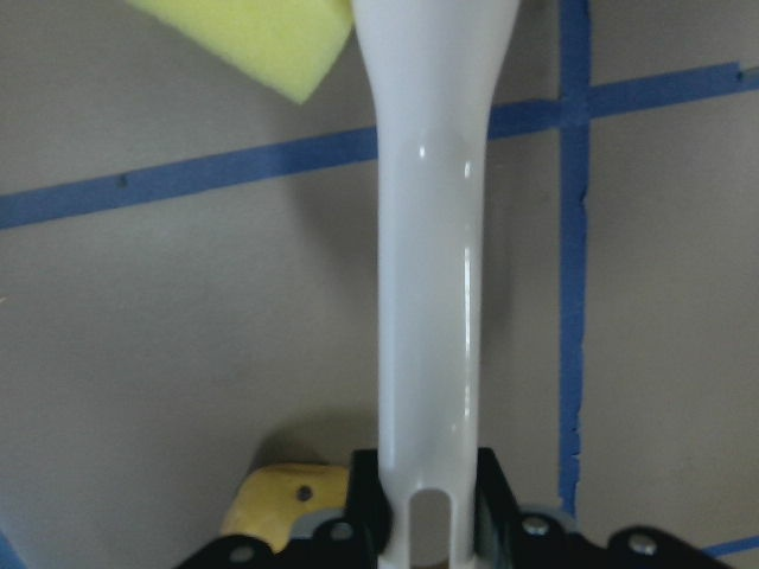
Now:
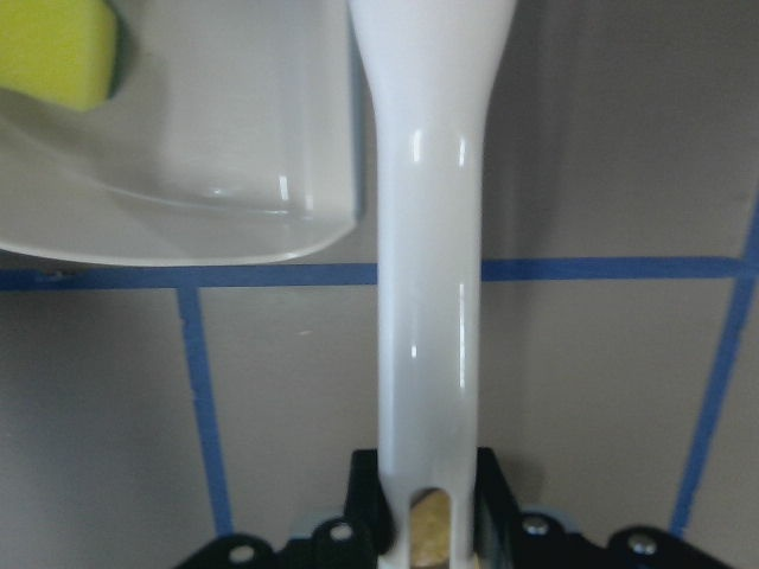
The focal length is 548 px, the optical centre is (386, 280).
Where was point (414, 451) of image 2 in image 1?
moved
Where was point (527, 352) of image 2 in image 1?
[316, 277]
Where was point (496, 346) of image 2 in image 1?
[273, 276]
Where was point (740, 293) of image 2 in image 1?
[573, 148]
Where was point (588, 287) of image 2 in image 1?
[370, 173]
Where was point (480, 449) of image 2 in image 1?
on the gripper
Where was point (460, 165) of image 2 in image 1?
moved
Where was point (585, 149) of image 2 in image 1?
out of view
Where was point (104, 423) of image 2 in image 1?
out of view
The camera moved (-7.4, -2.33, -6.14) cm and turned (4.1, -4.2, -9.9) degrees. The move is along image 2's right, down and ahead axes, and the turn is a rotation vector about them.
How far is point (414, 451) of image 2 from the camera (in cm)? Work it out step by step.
Match in image 1: it moved, so can't triangulate
Depth by eye ≈ 12.7 cm
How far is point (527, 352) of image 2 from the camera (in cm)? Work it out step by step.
Match in image 1: (316, 277)
Lens distortion: small
Corrected for the turn = (316, 277) rotated by (-4.1, 4.2, 9.9) degrees = (354, 307)
Shift in x = 354 - 527 = -173 px
Pixels from centre = 354 - 386 = -32 px
Depth = (focal length · move right - pixels from centre · move ahead) / shift = (548 · (-7.4) - (-32) · (-6.14)) / (-173) = (-4055.2 - 196.48) / (-173) = -4251.68 / (-173) = 24.6 cm
